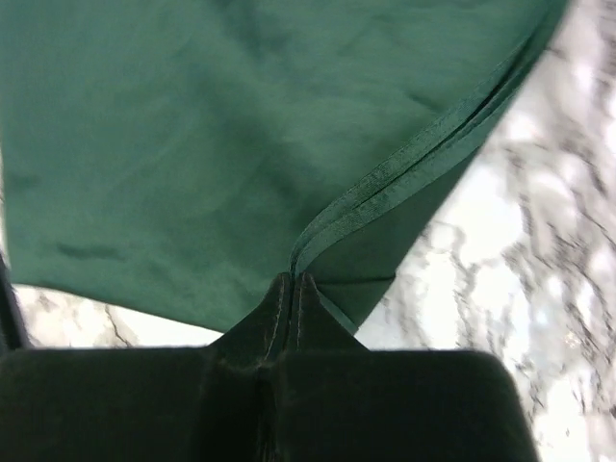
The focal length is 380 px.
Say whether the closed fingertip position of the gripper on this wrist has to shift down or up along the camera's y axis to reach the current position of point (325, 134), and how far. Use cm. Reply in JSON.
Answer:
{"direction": "up", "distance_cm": 6.1}

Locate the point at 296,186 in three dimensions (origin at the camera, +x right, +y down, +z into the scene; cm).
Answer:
(-0.6, -2.0, 16.6)

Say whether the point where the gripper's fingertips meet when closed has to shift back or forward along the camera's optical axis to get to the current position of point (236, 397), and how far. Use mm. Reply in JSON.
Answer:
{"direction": "back", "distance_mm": 102}

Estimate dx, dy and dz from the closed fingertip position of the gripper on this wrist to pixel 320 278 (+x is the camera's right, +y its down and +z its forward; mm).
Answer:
(10, 1, 20)

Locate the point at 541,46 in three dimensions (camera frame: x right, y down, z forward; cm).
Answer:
(8.6, -6.9, 13.9)

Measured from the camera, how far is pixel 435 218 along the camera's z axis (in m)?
0.16

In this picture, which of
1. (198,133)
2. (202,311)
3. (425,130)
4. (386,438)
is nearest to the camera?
(386,438)

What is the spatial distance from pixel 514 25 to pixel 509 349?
0.14 metres

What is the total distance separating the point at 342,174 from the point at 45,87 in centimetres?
15.4

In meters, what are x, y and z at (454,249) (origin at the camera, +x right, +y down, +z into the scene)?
(0.063, 0.007, 0.164)

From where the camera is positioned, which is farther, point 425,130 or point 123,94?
point 123,94

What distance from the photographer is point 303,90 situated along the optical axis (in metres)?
0.16

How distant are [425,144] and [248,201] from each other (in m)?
0.08

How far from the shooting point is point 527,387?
17.4 centimetres

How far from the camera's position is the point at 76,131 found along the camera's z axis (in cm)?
18.7

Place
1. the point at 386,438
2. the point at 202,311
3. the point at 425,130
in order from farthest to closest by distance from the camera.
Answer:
the point at 202,311
the point at 425,130
the point at 386,438

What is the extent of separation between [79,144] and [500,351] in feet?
0.74

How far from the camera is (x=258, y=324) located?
9.4 cm

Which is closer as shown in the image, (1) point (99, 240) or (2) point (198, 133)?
(2) point (198, 133)

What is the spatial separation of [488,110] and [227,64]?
0.355 feet

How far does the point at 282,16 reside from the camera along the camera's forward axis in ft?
0.50

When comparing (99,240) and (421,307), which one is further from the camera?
(99,240)

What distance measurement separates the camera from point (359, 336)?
18.4 cm

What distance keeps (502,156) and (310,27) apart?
0.09m

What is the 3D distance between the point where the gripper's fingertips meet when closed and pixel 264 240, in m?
0.03

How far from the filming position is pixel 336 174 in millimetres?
161

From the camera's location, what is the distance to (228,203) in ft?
0.58
